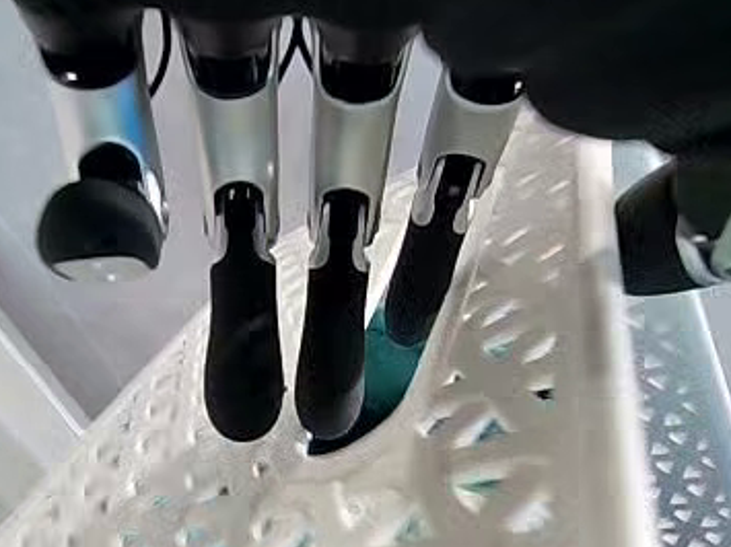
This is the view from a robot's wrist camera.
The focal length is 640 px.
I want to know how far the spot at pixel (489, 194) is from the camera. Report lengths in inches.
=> 5.7 inches.
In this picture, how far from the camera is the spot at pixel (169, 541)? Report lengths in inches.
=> 4.5 inches.
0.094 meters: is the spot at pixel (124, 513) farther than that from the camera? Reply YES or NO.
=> YES.
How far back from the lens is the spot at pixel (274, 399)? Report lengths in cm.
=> 11.7 centimeters.
